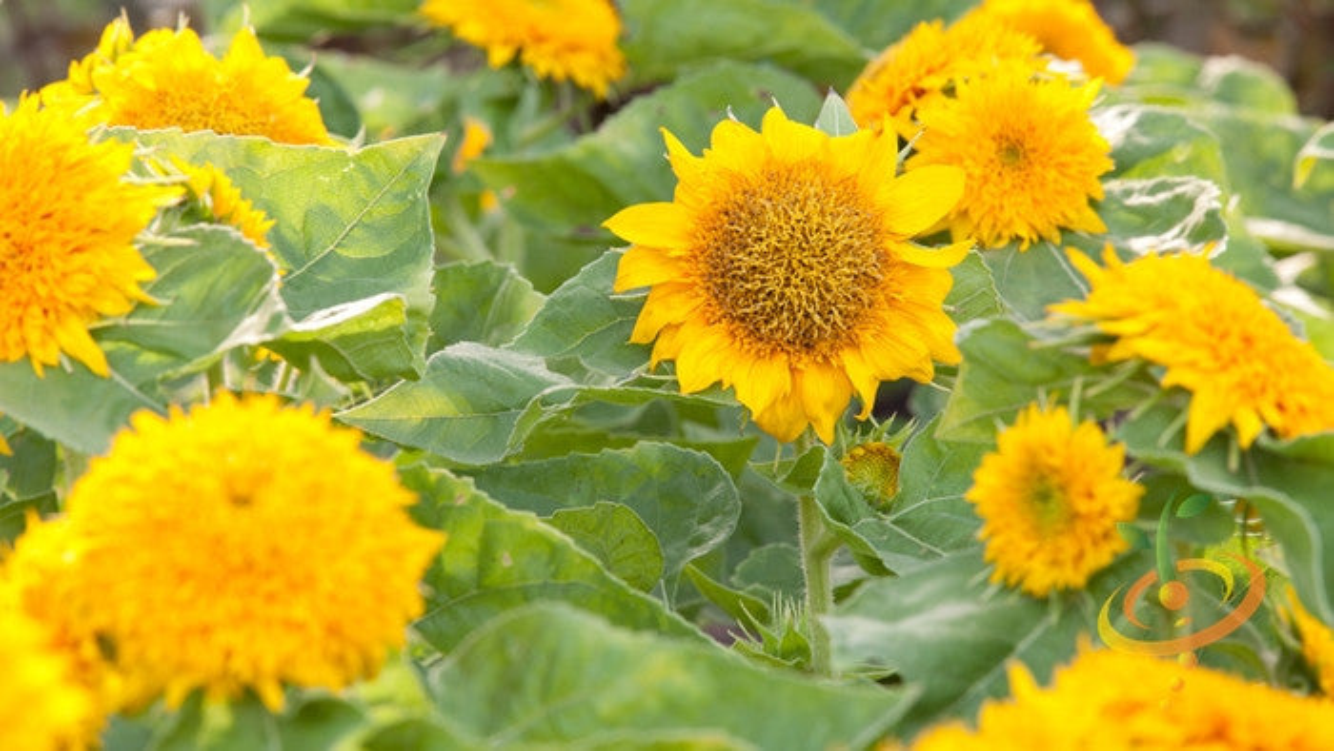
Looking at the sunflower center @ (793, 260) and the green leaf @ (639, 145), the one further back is the green leaf.
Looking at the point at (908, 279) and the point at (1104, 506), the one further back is the point at (908, 279).
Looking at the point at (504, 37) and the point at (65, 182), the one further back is the point at (504, 37).
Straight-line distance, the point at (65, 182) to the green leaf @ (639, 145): 52.8 centimeters.
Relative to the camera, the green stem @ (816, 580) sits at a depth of 101.6 centimeters.
